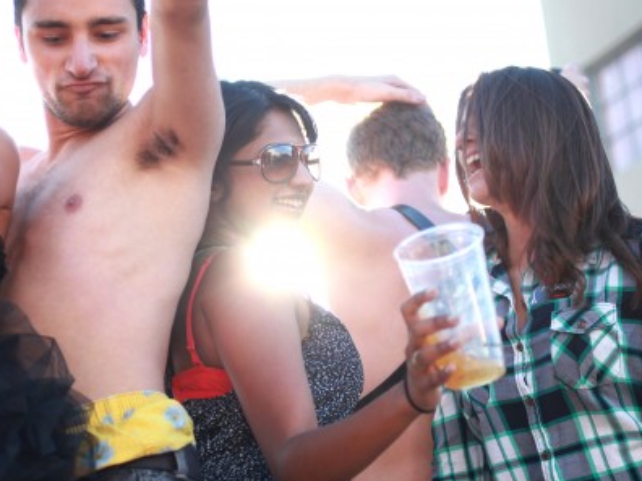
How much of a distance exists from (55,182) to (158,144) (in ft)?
0.86

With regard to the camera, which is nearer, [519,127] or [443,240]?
[443,240]

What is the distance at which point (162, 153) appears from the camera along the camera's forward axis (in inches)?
109

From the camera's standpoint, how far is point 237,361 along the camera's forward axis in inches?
113

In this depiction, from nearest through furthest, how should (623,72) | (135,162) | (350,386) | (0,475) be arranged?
(0,475), (135,162), (350,386), (623,72)

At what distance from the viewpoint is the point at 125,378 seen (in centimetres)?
258

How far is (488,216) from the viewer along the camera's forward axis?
3.51 m

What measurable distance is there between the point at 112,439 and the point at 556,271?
1155mm

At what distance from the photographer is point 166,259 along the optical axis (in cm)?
273

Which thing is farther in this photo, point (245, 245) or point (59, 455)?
point (245, 245)

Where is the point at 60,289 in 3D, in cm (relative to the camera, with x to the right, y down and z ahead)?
(-49, 9, 266)

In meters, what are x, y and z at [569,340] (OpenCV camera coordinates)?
(0.53, 0.21, 3.09)

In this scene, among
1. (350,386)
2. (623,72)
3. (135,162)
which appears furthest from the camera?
(623,72)

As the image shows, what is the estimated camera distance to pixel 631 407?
304 centimetres

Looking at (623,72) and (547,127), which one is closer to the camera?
(547,127)

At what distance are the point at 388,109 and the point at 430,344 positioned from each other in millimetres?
2095

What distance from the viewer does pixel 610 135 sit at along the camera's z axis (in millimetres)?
14843

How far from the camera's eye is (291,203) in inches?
129

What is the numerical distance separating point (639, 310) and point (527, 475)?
43cm

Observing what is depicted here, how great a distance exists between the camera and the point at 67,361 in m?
2.59

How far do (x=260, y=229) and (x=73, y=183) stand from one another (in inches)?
22.3

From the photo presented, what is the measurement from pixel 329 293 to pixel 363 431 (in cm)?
146

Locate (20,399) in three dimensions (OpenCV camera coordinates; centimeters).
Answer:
(-50, 26, 235)
